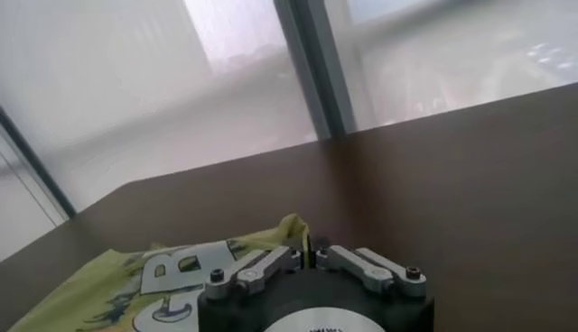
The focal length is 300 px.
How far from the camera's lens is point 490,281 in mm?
174

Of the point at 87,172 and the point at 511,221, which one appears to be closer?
the point at 511,221

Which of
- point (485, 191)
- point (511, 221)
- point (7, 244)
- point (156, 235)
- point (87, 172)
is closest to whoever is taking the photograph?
point (511, 221)

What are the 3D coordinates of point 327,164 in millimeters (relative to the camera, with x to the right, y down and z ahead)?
(52, -10, 434)

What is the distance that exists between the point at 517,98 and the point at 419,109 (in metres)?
0.239

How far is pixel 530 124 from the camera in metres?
0.331

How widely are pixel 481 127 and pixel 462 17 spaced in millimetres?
309

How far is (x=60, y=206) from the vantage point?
1106 millimetres

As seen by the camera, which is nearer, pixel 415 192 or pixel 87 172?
pixel 415 192

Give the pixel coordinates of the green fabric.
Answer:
[118,280]

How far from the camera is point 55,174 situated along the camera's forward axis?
103.5cm

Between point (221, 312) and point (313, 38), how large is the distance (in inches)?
24.65

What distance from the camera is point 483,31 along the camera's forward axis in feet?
1.802

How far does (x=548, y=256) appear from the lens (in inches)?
6.92

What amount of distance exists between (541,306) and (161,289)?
255 mm

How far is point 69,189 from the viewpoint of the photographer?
1.049 metres

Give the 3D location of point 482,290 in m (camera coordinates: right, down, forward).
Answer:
(0.111, 0.069, 0.171)

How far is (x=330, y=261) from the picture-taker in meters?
0.184
